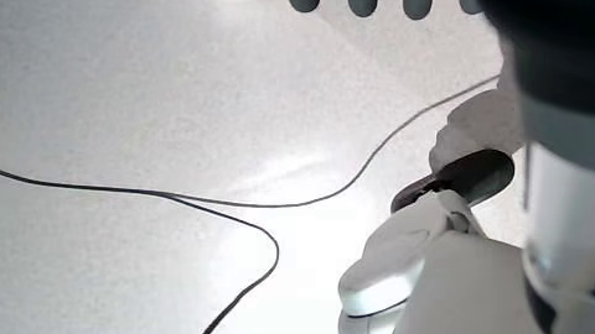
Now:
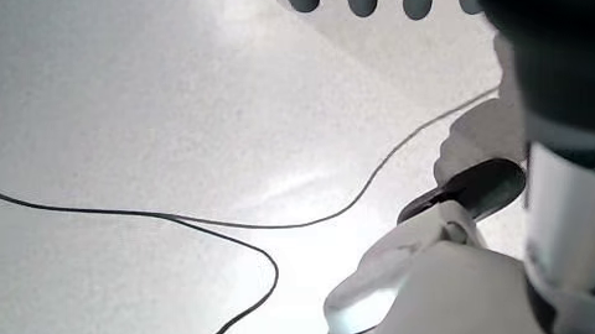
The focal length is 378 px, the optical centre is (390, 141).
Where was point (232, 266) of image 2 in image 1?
[230, 243]
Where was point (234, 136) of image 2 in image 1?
[233, 119]
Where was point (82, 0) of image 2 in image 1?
out of view
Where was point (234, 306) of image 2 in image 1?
[234, 282]
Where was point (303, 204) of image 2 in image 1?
[299, 187]
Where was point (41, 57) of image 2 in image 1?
[36, 32]
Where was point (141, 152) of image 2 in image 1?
[140, 131]
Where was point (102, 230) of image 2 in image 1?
[100, 207]
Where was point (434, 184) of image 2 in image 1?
[428, 171]
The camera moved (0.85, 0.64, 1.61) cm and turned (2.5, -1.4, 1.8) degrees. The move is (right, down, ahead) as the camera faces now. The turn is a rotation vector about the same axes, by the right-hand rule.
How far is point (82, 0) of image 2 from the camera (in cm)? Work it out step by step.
Match in image 1: out of view, so can't triangulate
Depth by eye ~ 70.9 cm
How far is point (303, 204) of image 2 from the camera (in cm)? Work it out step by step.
Match in image 1: (299, 187)
Lens distortion: small
With the camera's turn undone = (299, 187) rotated by (-2.5, 1.4, -1.8) degrees = (310, 206)
Shift in x = 310 - 303 = 7 px, too small to triangulate
Depth by eye ~ 58.7 cm
